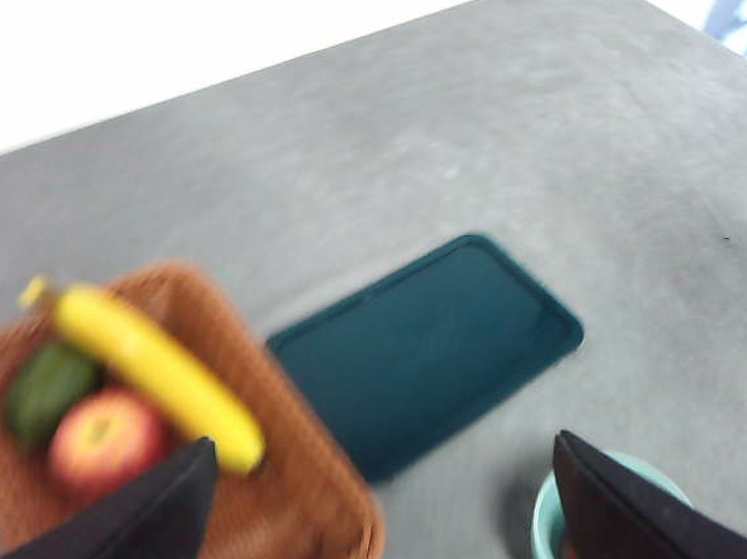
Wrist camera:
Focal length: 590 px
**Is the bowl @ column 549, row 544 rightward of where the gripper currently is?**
Yep

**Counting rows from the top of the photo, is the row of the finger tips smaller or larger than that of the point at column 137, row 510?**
Smaller

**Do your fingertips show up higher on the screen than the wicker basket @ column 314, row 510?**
Yep

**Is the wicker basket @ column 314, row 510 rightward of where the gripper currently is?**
Nope

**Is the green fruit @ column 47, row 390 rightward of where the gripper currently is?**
Nope

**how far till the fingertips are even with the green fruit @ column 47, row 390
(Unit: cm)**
About 25.5cm

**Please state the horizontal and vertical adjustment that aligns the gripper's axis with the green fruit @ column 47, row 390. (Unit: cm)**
23.3cm left, then 12.3cm down

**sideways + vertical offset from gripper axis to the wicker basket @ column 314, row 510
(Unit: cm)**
5.2cm left, then 20.7cm down

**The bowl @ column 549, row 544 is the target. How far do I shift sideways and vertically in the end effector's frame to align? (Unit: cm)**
11.7cm right, then 24.1cm down

